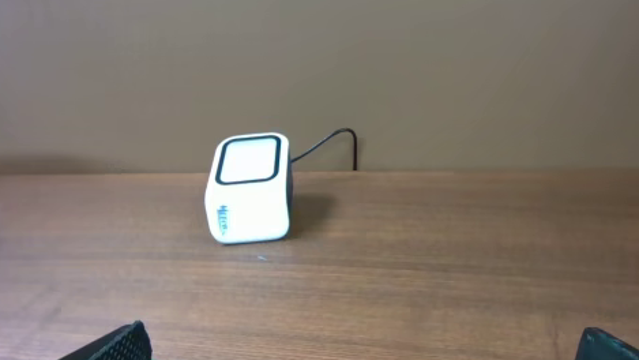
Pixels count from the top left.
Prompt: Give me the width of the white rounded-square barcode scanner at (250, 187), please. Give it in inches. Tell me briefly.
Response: For the white rounded-square barcode scanner at (250, 187), the width is 3.6 inches.

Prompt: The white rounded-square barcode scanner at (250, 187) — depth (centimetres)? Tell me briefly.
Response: Measured from the camera, the white rounded-square barcode scanner at (250, 187) is 48.2 centimetres away.

